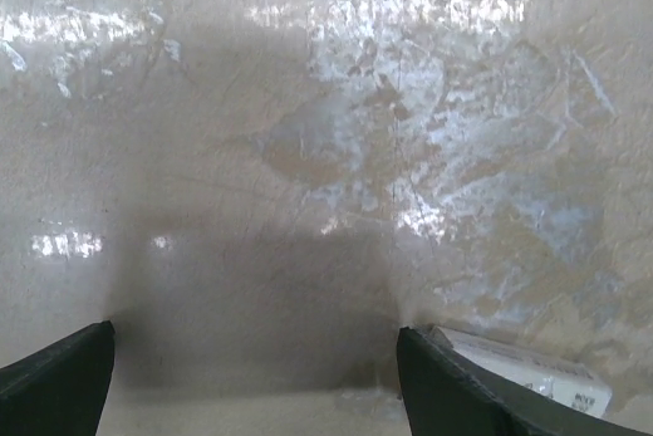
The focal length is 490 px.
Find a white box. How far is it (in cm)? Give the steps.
Position in the image: (568, 383)
Endpoints: (442, 327), (610, 401)
Apparent span = √((610 − 442)² + (401 − 327)²) = 184 px
Actual span ≈ 5.4 cm
Depth = focal length × actual span ÷ apparent span = 490 × 5.4 ÷ 184 = 14.4 cm
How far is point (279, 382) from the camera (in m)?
0.16
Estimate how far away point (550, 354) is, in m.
0.16
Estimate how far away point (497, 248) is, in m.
0.15
